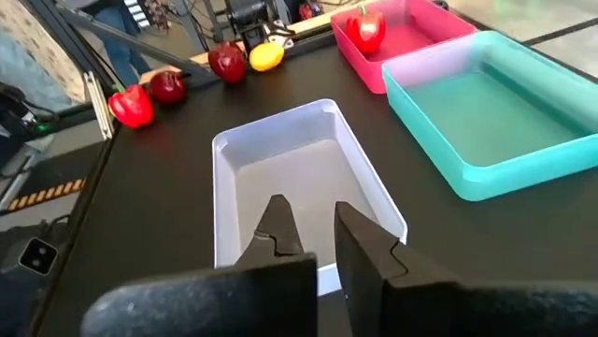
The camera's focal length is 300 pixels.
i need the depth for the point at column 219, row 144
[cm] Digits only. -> 48.4
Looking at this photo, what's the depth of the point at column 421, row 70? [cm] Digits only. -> 52.1
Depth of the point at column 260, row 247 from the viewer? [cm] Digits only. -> 7.2
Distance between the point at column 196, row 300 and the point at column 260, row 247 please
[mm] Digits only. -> 32
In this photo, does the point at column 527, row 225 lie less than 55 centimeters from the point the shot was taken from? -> yes
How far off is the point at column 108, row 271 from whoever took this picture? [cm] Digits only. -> 42.7
